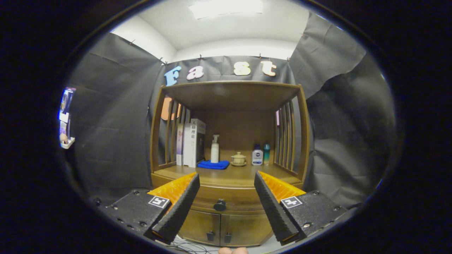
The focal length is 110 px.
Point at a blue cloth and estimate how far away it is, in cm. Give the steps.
Pixel: (204, 164)
Edge pixels: (197, 164), (228, 165)
Size in the image = sqrt((228 - 197)^2 + (165 - 164)^2) = 31 px
Real size: about 15.3 cm
Distance = focal length * real size / size in the image = 110 * 15.3 / 31 = 54.3 cm
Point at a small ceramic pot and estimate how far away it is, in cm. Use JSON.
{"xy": [237, 158], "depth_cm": 57.8}
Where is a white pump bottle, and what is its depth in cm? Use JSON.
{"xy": [215, 145], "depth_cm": 63.0}
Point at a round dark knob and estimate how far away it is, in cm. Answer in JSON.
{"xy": [220, 205], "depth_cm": 26.4}
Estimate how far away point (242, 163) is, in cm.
57.7
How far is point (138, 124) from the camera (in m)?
0.872
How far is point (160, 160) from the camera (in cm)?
100.4
